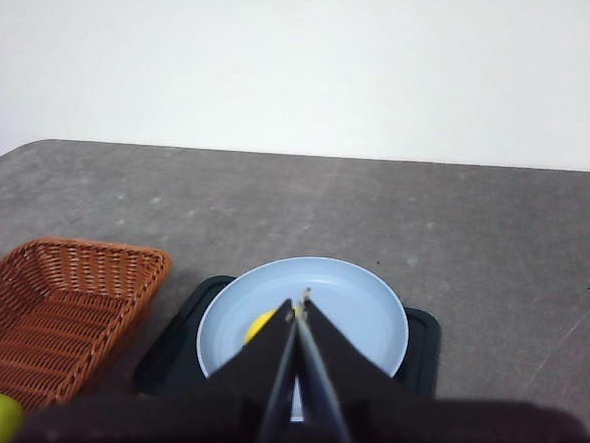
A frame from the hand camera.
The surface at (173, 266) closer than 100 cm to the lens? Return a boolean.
true
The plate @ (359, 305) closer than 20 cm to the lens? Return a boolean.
false
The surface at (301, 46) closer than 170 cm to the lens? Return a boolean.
true
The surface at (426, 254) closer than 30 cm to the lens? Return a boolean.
false
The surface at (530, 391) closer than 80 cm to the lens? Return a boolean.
true
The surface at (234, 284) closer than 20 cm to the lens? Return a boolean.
false
